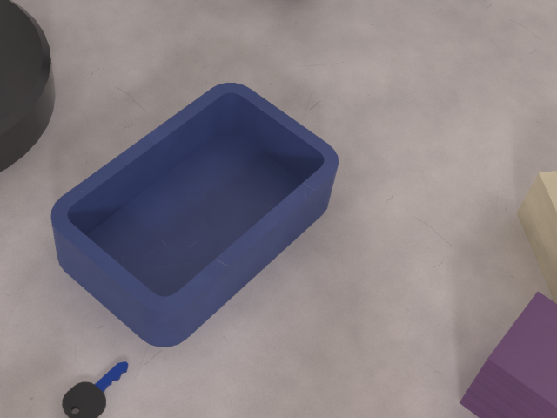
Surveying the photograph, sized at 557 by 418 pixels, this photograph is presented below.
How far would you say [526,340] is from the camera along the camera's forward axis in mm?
402

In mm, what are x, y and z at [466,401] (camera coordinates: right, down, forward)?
(90, 92, 427)

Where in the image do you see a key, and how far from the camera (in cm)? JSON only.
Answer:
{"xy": [91, 394], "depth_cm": 41.0}

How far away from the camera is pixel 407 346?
1.469ft

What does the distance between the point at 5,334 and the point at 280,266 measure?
0.142m

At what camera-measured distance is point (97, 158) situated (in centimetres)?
49.8

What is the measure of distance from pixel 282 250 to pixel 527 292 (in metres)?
0.134

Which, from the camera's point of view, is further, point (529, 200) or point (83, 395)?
point (529, 200)

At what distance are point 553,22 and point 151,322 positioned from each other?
36.7 centimetres

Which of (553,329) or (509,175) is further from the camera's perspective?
(509,175)

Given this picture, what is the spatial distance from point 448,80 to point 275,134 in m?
0.140

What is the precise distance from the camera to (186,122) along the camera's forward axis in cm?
47.6

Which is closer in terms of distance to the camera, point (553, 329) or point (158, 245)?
point (553, 329)

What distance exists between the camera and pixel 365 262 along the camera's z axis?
18.72 inches

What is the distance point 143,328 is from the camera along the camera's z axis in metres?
0.424

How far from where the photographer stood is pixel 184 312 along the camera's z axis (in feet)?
1.356

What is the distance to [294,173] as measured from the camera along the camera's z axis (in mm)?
500

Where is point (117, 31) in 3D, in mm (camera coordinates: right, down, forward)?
(-102, -112, 561)
